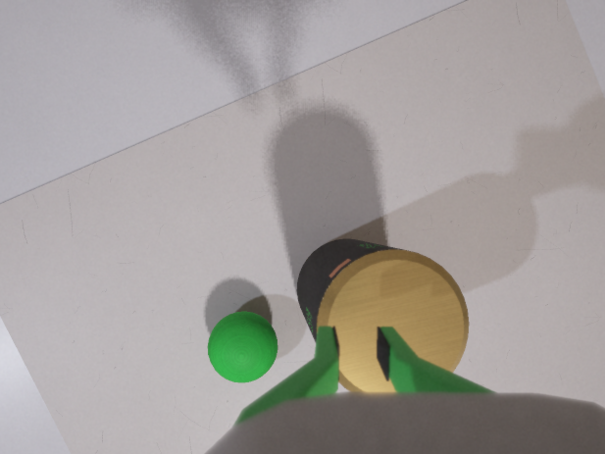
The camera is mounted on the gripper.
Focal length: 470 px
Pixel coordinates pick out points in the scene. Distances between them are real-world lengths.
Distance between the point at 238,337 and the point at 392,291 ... 112 millimetres
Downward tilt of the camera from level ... 85 degrees
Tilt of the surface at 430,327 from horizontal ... 0 degrees
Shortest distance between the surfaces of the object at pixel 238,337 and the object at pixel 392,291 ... 21 millimetres
